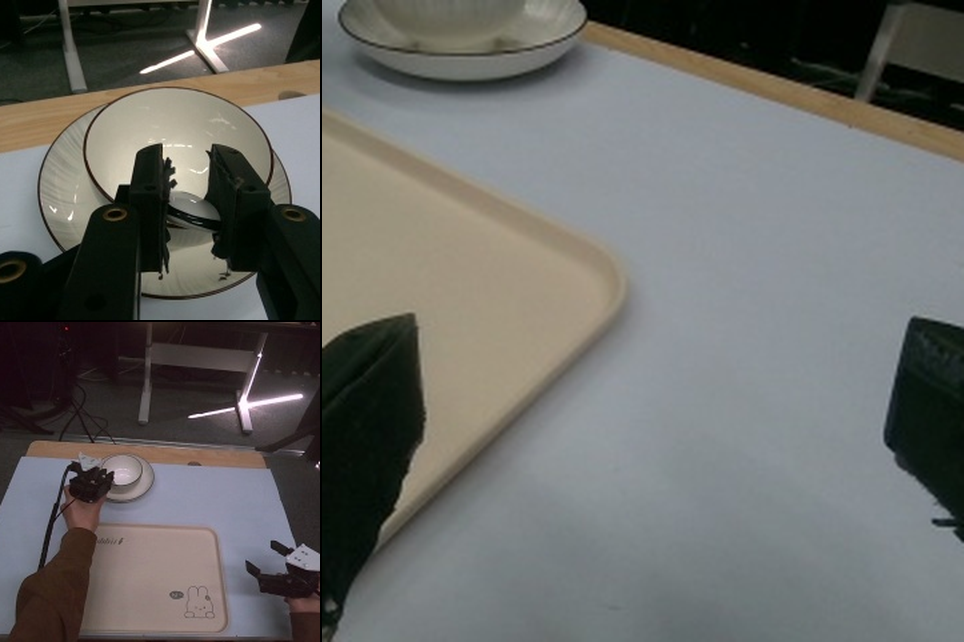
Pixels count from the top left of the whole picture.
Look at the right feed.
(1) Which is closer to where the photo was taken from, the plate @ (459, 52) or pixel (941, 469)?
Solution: Pixel (941, 469).
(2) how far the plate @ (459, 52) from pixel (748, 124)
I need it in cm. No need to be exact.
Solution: 20 cm.
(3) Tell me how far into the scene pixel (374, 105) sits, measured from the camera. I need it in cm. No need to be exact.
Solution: 37 cm.
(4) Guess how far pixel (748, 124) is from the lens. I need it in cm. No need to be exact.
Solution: 39 cm.
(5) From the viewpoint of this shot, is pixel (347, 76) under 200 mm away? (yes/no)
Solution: No.
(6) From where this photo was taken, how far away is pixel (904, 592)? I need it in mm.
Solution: 181 mm.
